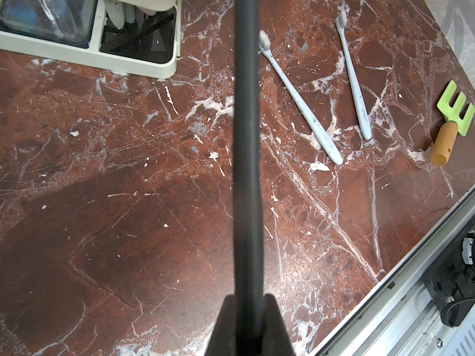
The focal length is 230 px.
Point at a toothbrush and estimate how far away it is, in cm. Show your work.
Location: (340, 21)
Edge pixels: (339, 13), (367, 140)
Apparent span = √((367 − 339)² + (140 − 13)²) = 130 px
True span ≈ 18.6 cm
Distance from the camera = focal length × true span ÷ apparent span = 230 × 18.6 ÷ 130 = 32.9 cm
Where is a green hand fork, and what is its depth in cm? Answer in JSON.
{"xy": [457, 124], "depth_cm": 35.7}
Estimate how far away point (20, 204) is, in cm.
18.4
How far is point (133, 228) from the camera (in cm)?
20.7
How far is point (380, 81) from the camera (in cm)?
35.3
